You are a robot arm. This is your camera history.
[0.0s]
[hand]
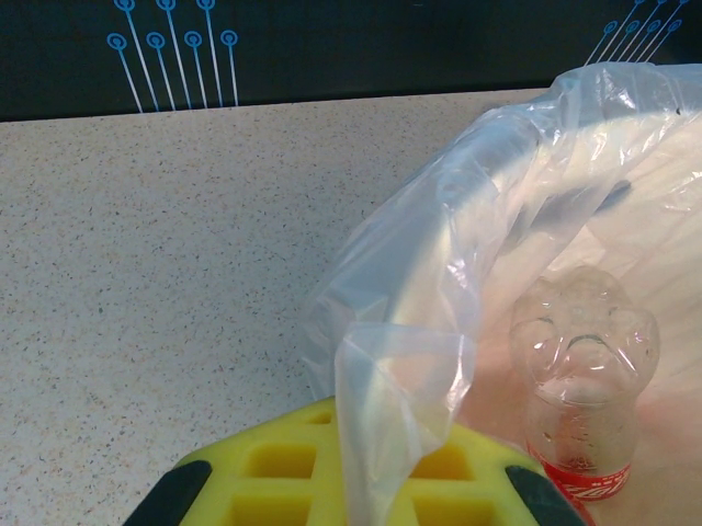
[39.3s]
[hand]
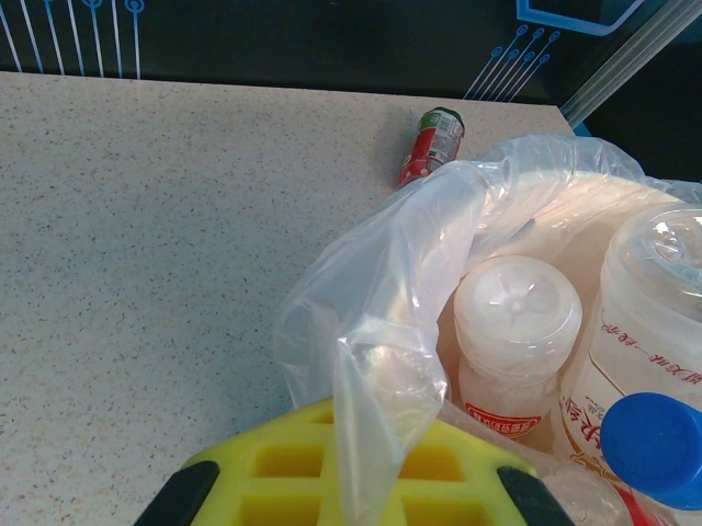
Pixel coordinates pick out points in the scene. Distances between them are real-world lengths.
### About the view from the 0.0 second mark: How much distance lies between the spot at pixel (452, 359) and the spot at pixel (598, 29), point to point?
roughly 26.5 inches

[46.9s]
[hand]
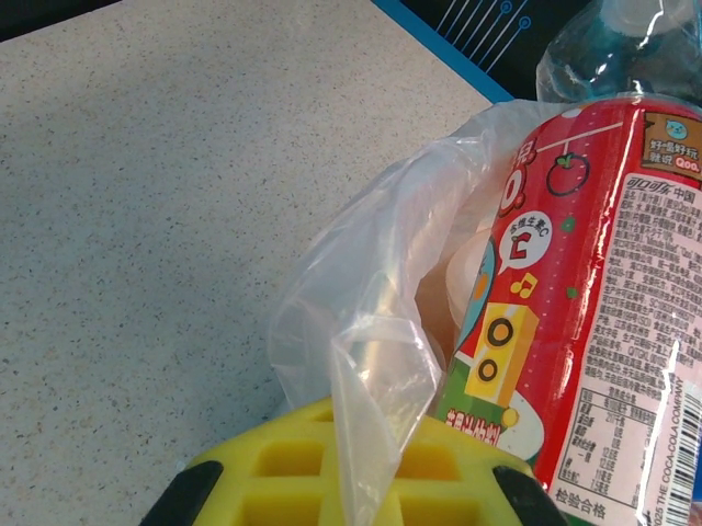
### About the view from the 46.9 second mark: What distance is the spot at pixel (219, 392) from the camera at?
roughly 14.2 inches

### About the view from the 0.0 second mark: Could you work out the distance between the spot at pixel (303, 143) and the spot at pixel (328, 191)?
roughly 3.0 inches

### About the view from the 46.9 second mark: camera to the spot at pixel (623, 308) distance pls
roughly 4.1 inches

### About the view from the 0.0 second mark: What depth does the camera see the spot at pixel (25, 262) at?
roughly 15.3 inches

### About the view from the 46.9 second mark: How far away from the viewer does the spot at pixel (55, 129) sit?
roughly 16.0 inches

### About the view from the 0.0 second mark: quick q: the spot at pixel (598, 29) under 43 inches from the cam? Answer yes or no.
yes

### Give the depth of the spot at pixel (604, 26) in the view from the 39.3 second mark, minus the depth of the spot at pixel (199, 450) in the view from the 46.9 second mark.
13.4 inches

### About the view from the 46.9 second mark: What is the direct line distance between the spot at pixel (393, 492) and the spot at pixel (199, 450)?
roughly 13.0 inches

